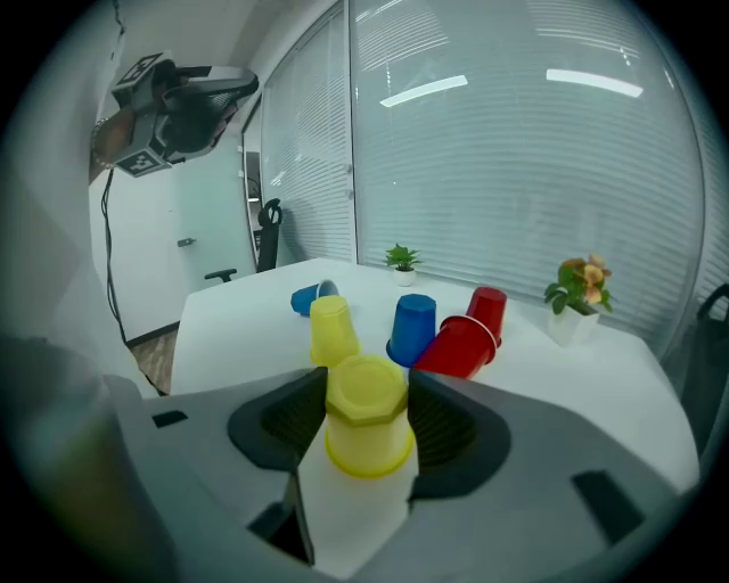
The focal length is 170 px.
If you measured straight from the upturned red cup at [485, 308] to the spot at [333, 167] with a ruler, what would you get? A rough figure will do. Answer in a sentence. The distance from the upturned red cup at [485, 308] to the spot at [333, 167] is 75 cm.
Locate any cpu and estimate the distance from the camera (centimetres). The camera can't see the cpu from here.
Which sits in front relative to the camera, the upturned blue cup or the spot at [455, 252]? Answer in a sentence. Of the upturned blue cup and the spot at [455, 252], the one in front from the camera's view is the upturned blue cup.
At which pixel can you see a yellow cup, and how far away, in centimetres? [368, 424], 8 cm
